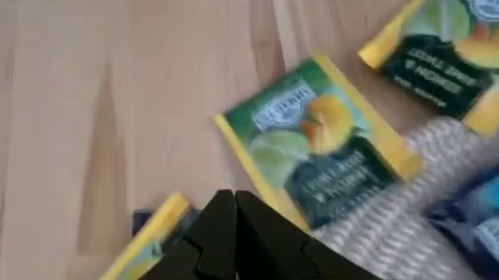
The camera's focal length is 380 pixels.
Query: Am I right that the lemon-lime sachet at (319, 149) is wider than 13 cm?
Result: No
